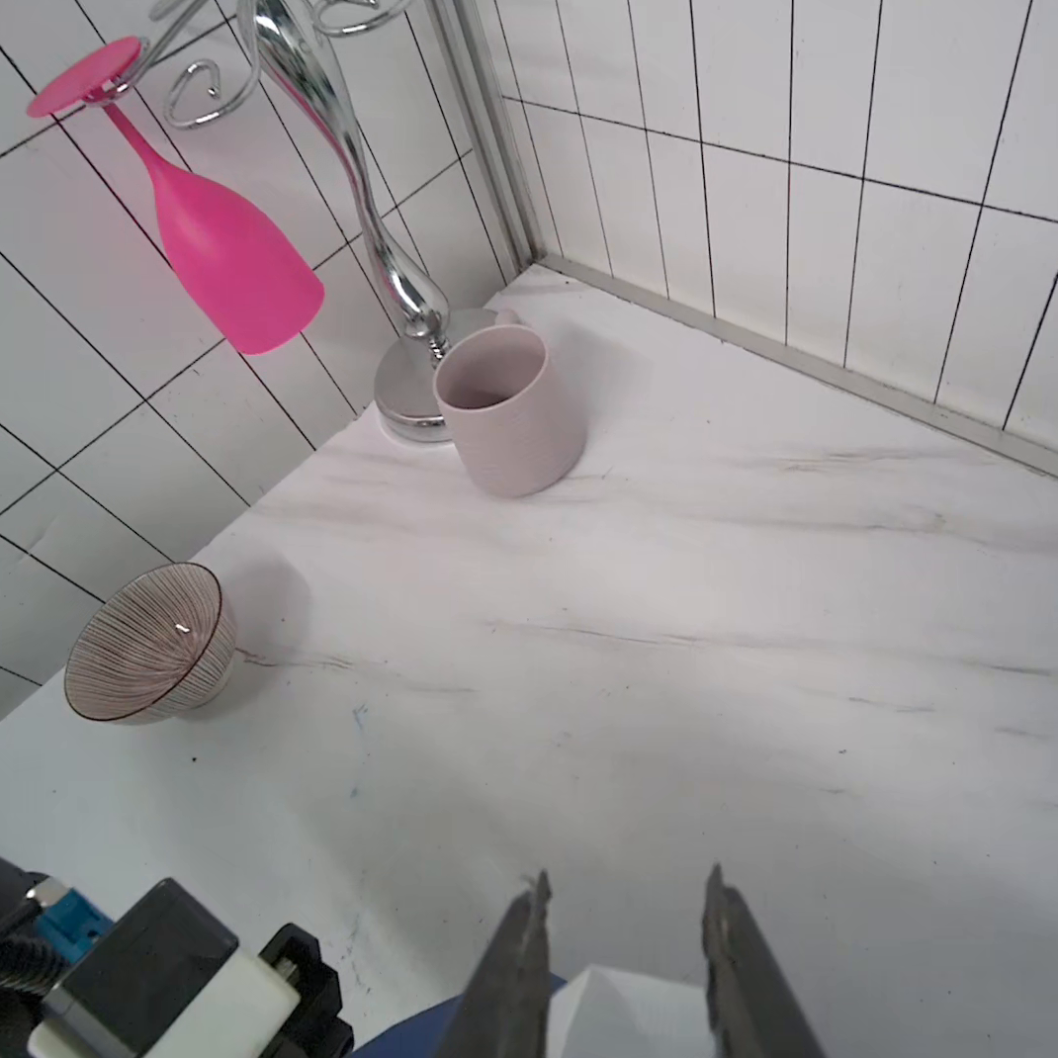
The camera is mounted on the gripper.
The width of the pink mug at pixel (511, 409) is 9.2 cm.
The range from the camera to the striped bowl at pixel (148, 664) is 49.2 cm.
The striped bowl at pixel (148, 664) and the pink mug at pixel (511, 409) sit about 32.3 cm from each other.
